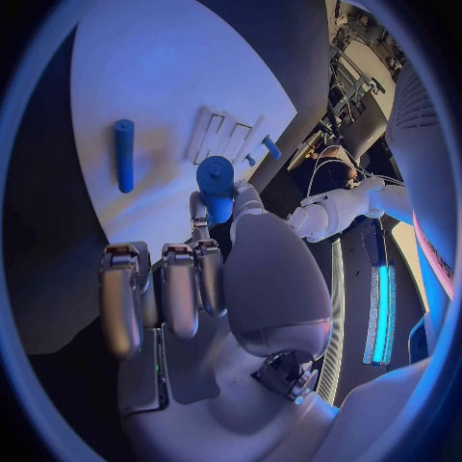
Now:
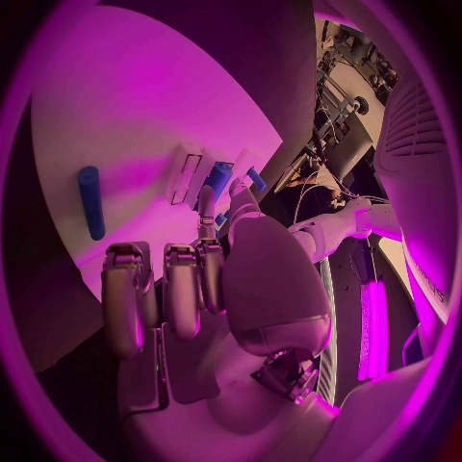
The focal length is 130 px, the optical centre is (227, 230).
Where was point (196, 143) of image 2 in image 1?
[218, 107]
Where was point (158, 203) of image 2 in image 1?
[181, 164]
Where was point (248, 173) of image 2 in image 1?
[264, 142]
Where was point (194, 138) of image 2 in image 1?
[217, 102]
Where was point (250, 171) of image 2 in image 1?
[266, 140]
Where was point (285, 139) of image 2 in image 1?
[300, 111]
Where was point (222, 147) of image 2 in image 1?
[241, 113]
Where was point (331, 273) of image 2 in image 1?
[342, 256]
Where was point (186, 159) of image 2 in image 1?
[210, 119]
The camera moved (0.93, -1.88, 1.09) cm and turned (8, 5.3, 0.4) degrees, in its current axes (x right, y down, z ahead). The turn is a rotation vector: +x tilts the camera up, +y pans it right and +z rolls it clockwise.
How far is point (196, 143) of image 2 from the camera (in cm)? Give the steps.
Same point in image 1: (218, 107)
Lens distortion: too large to triangulate
Estimated depth ≈ 11.5 cm
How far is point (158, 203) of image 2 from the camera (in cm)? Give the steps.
Same point in image 1: (181, 164)
Lens distortion: too large to triangulate
Estimated depth ≈ 13.3 cm
